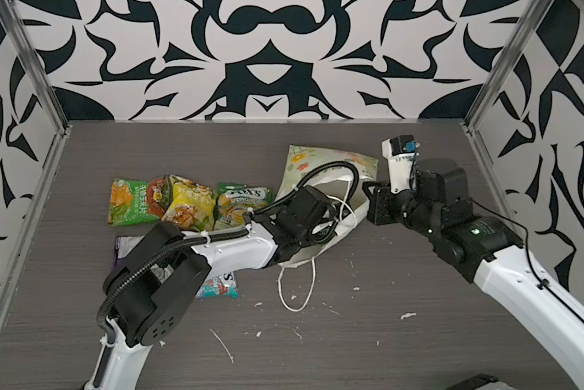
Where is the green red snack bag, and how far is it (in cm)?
(132, 202), 102.1 cm
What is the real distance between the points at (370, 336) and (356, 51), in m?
0.680
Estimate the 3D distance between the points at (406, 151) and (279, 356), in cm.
45.9
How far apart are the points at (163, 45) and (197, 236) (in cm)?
67.4
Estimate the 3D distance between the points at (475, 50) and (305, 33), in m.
0.440
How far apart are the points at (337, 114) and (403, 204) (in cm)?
62.5
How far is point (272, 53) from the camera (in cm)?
111.2
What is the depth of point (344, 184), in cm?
79.0
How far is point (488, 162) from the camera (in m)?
1.207
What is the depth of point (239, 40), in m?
1.085
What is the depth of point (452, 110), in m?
1.247
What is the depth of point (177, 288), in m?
0.509
